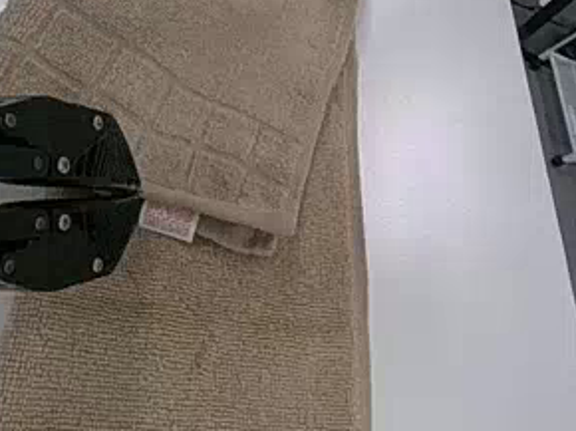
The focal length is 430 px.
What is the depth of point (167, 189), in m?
0.21
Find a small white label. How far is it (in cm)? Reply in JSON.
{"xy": [171, 221], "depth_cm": 21.0}
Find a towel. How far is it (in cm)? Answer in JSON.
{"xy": [191, 42], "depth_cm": 24.7}
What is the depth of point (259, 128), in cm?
24.7
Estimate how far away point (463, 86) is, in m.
0.35
